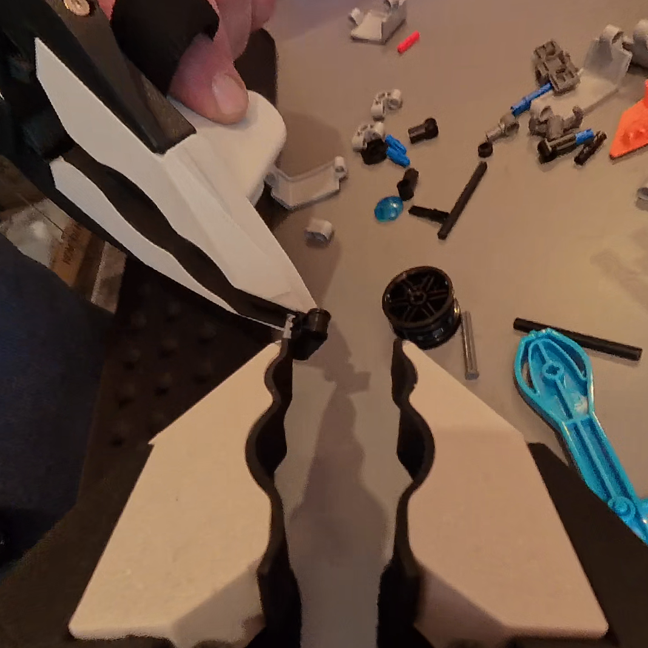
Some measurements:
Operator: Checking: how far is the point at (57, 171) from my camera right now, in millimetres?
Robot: The z-distance from the camera to the point at (57, 171) is 185 mm.
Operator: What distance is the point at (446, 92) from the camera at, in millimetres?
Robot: The point at (446, 92) has a depth from the camera of 302 mm.
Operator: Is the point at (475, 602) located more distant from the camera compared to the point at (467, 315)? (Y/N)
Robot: N
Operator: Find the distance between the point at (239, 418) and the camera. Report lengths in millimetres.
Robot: Measured from the camera, the point at (239, 418) is 98 mm away.
